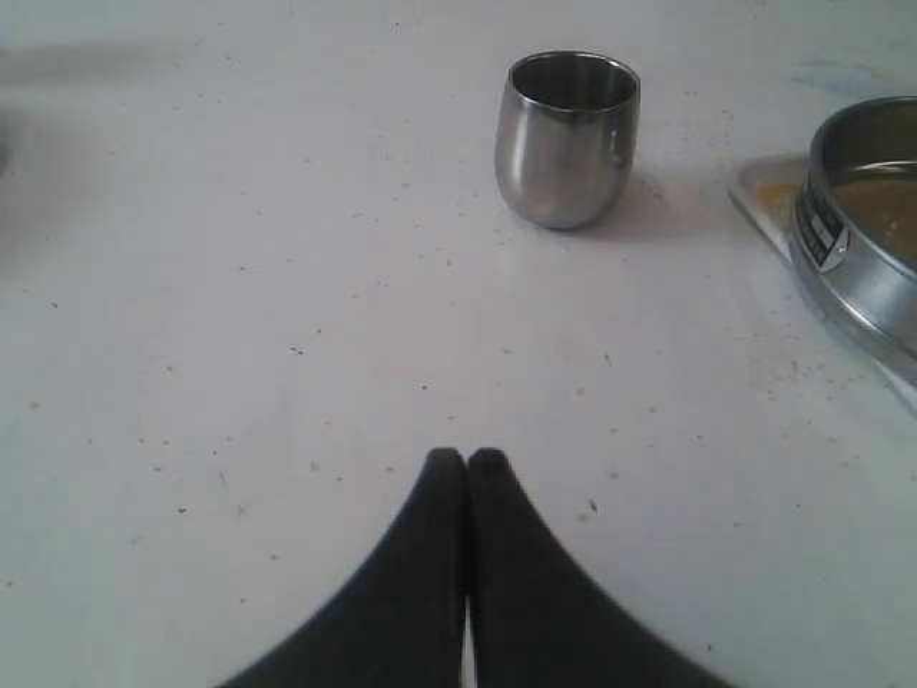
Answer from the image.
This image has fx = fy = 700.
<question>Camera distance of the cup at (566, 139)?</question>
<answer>36.1cm</answer>
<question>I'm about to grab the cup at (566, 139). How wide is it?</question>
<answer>7.6cm</answer>
